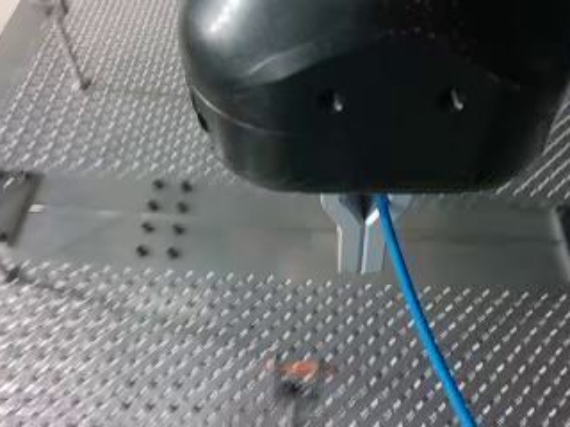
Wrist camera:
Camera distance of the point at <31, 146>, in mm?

639 millimeters

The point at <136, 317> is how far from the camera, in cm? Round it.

51 centimeters

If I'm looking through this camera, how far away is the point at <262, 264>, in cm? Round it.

55 centimeters

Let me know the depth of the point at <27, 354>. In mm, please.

490 millimeters

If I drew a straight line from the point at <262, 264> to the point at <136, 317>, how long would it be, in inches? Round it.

5 inches

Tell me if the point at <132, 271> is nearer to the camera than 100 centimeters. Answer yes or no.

yes

